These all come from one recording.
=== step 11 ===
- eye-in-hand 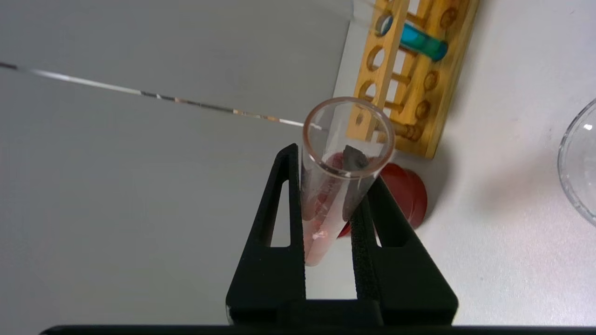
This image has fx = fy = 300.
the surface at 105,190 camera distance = 0.386 metres.
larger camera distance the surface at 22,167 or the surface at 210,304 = The surface at 210,304.
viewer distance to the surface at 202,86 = 0.402 metres.
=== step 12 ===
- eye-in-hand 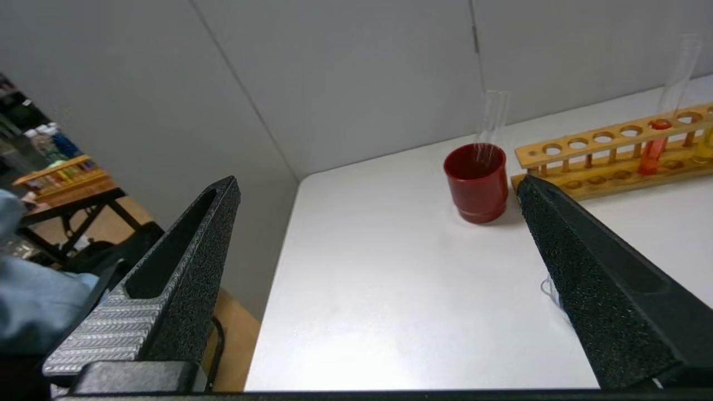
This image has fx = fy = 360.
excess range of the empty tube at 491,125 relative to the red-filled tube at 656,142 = 0.218 metres.
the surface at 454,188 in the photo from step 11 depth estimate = 0.276 metres.
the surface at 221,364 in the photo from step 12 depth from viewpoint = 1.452 metres.
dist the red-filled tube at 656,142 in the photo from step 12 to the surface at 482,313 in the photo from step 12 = 0.298 metres.
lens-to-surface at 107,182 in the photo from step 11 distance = 0.384 metres.
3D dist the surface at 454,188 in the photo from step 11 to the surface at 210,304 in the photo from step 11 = 0.418 metres.
